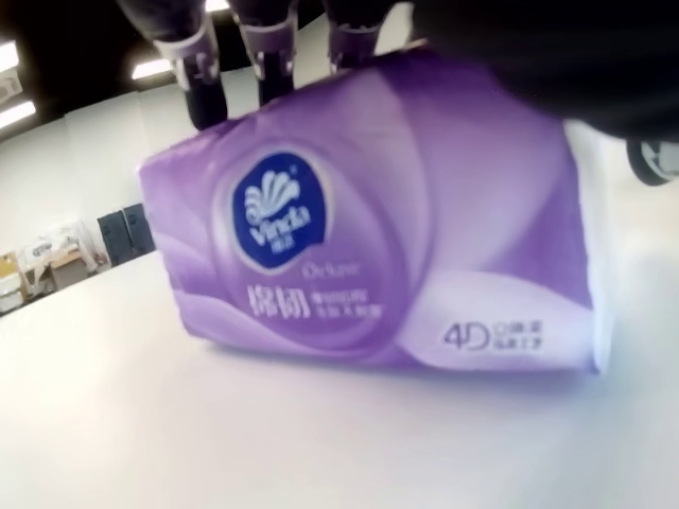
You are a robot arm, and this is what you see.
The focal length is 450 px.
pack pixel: (x=370, y=256)
